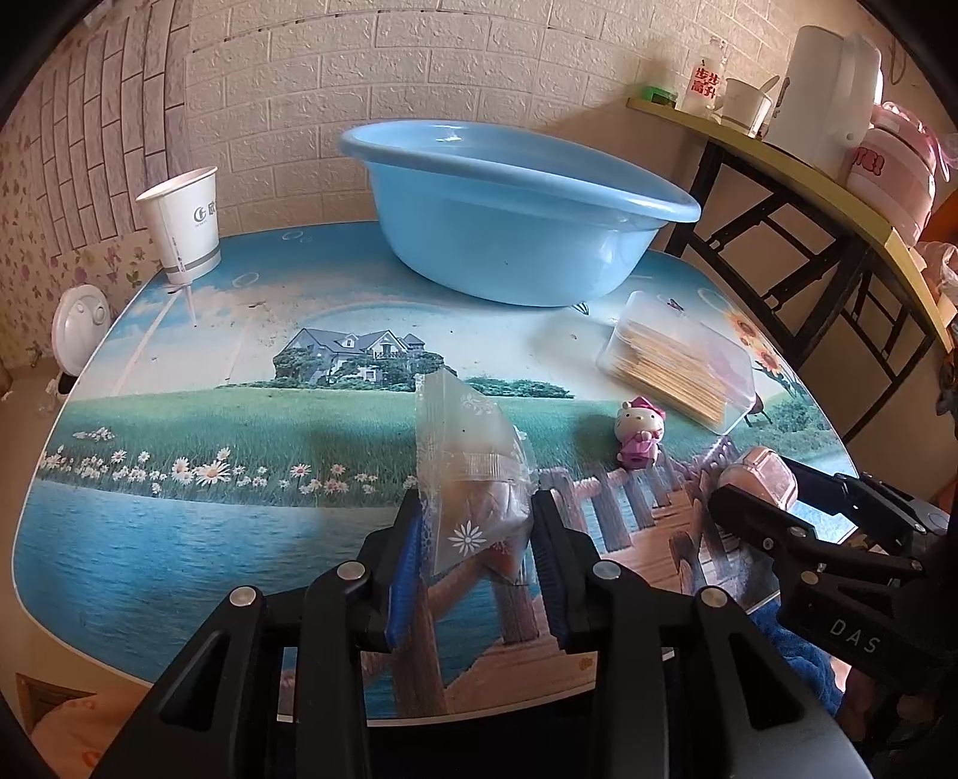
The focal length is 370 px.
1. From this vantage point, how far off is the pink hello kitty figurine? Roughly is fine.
Close to 15 cm.
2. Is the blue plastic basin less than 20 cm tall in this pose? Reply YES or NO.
YES.
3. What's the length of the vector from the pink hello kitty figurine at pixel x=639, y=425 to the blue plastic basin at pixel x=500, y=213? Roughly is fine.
Estimated: 12 cm.
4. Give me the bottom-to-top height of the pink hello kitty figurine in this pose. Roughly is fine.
I'd say 2 cm.
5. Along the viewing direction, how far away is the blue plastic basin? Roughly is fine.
It's roughly 16 cm from the lens.
